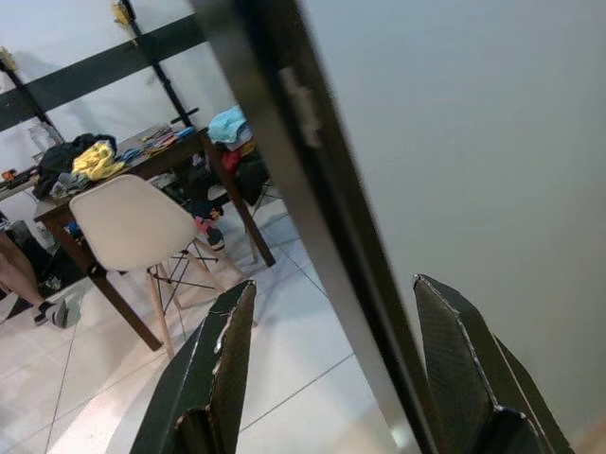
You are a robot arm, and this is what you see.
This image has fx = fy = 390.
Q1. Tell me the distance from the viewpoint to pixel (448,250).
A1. about 0.383 metres

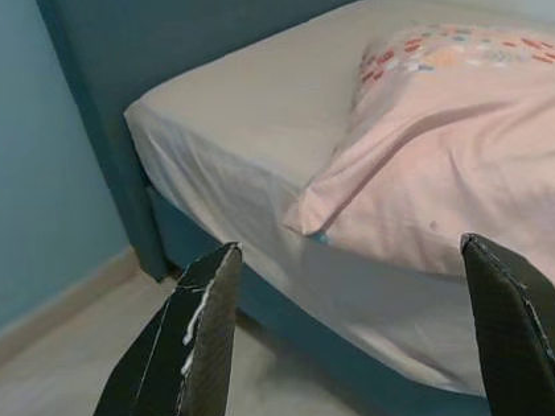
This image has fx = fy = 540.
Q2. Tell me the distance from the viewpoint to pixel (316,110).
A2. about 0.874 metres

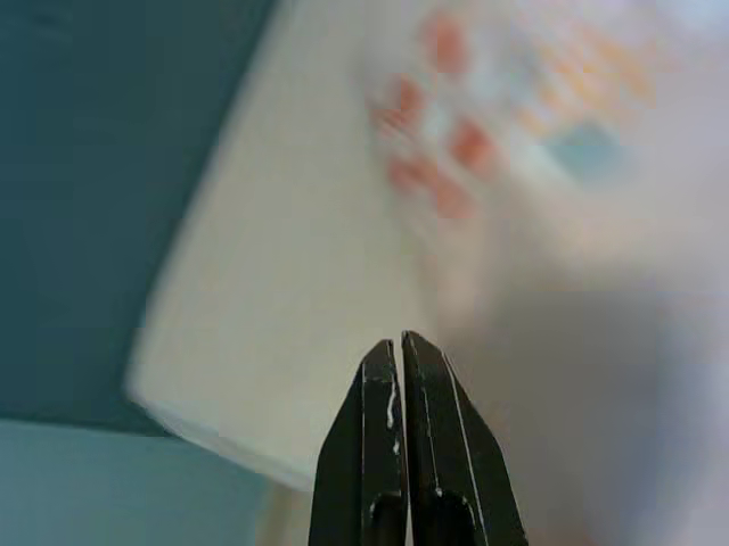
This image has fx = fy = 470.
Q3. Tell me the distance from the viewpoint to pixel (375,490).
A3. about 0.068 metres

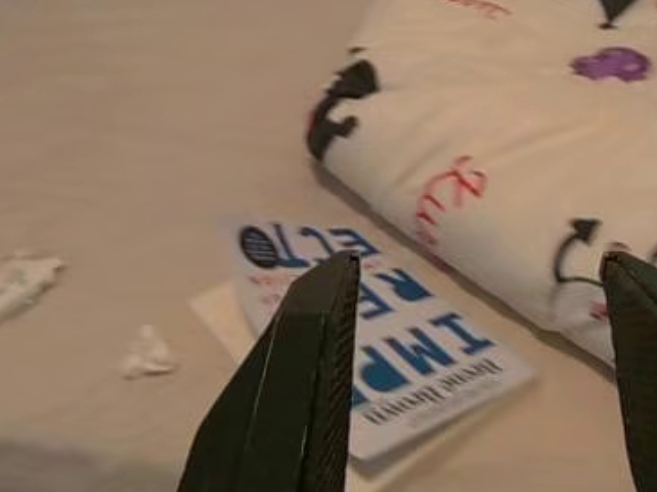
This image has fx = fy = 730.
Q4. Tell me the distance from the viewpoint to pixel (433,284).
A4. about 0.523 metres

